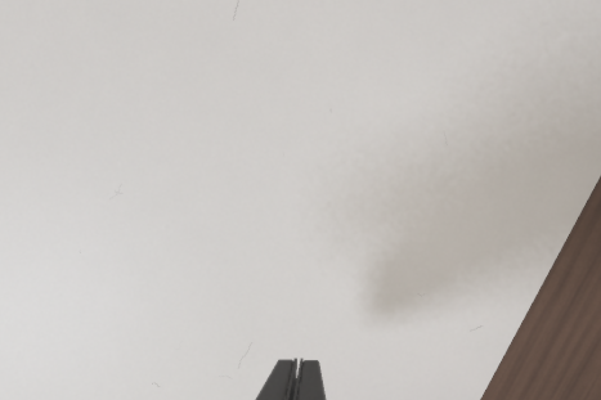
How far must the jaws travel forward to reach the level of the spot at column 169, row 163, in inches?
1.8 in
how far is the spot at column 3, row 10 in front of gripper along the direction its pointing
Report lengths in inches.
1.7 in
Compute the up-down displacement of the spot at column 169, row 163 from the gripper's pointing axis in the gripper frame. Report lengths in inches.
Up 2.3 in
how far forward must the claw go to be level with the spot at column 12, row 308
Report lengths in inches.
1.7 in
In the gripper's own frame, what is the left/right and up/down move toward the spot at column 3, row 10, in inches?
Left 3.8 in, up 4.2 in
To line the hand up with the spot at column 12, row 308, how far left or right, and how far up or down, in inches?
Left 3.9 in, up 0.4 in
